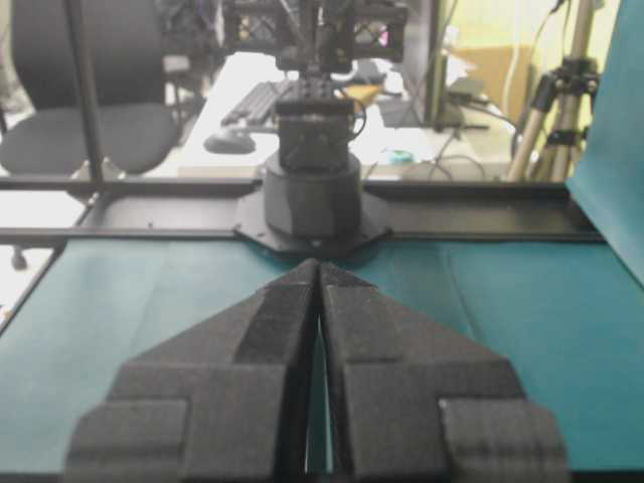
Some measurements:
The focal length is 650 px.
Q1. Next: pixel column 591, row 27 or pixel column 439, row 105, which is closer to the camera?
A1. For pixel column 591, row 27 versus pixel column 439, row 105, closer to the camera is pixel column 591, row 27.

Q2. Could you tell me how far apart pixel column 74, row 61 and pixel column 510, row 99 really are?
A2. A straight line from pixel column 74, row 61 to pixel column 510, row 99 would be 239 cm long.

Q3. whether pixel column 170, row 35 is farther from the viewer than pixel column 510, row 99
(Y/N)
A3. Y

Q4. depth of pixel column 74, row 61
A4. The distance between the lens and pixel column 74, row 61 is 93 cm.

Q5. Let me know the depth of pixel column 237, row 234.
A5. The estimated depth of pixel column 237, row 234 from the camera is 84 cm.

Q6. What distance is pixel column 22, row 42 from the camera at?
A6. Pixel column 22, row 42 lies at roughly 221 cm from the camera.

